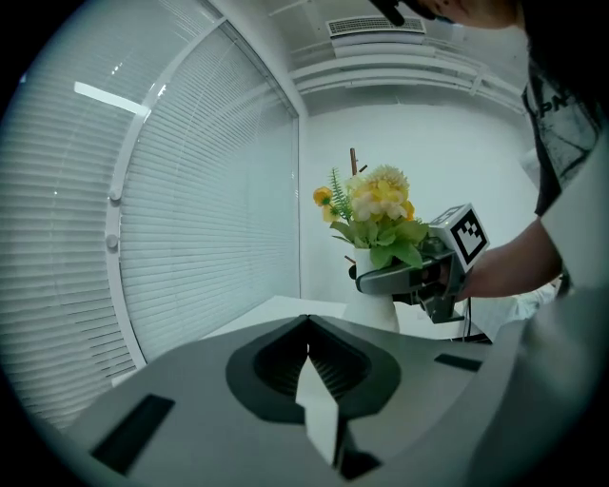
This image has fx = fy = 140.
Q: distance camera the flowers located at (x=376, y=205)
A: About 17.5 cm
Q: I'd like to know the distance between the flowers located at (x=376, y=205) and pixel (x=362, y=287).
A: About 10.9 cm
Q: If you measured from the camera, would pixel (x=398, y=278) or pixel (x=382, y=138) be closer?
A: Pixel (x=398, y=278)
Q: distance pixel (x=284, y=225) and pixel (x=419, y=236)
A: About 89.3 cm
Q: camera distance: pixel (x=369, y=220) less than pixel (x=284, y=225)?
A: Yes
Q: Estimate the real-world distance between pixel (x=369, y=220) and pixel (x=398, y=278).
A: About 8.5 cm
Q: depth of pixel (x=362, y=287)
A: About 17.3 cm
